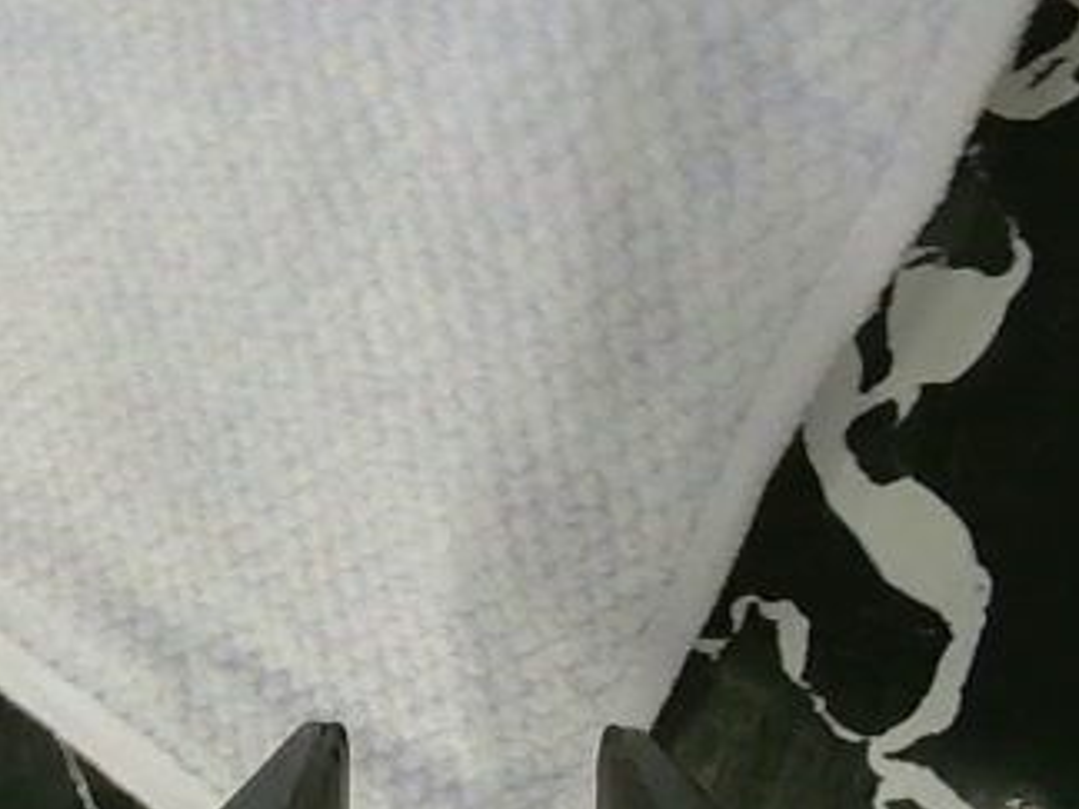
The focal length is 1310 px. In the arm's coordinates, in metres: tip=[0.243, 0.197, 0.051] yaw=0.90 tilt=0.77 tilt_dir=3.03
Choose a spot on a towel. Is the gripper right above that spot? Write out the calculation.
Towel: pixel (268, 244)
Where the gripper would land: (583, 680)
Gap right in the picture ≈ -0.046 m
Gap up in the picture ≈ 0.058 m
Picture right, in the arm's axes = (cos(yaw), sin(yaw)) = (cos(0.90), sin(0.90)) = (0.622, 0.783)
Picture up, in the arm's axes = (-sin(yaw), cos(yaw)) = (-0.783, 0.622)
Move = gap right * picture right + gap up * picture up = -0.046 * (0.622, 0.783) + 0.058 * (-0.783, 0.622) = (-0.074, 0.000) m
Target = tip + move = (0.243, 0.197) + (-0.074, 0.000) = (0.169, 0.197) m
Distance to move = sqrt((-0.074)^2 + 0.000^2) = 0.074 m
Lined up (within 0.02 m)? 0.074 >= 0.02, so no
